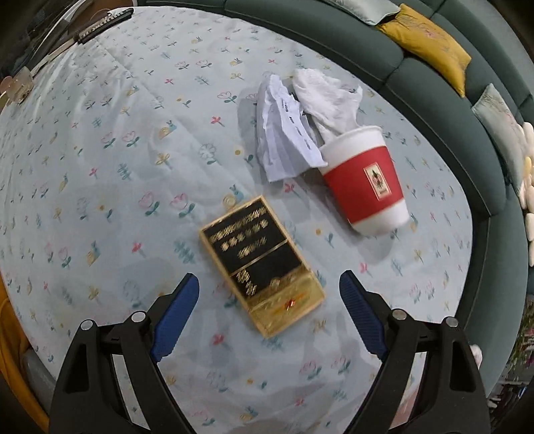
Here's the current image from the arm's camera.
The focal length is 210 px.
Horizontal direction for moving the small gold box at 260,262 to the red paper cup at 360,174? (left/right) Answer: right
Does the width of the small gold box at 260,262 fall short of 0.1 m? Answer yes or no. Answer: yes
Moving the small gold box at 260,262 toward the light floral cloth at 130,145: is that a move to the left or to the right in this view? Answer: left
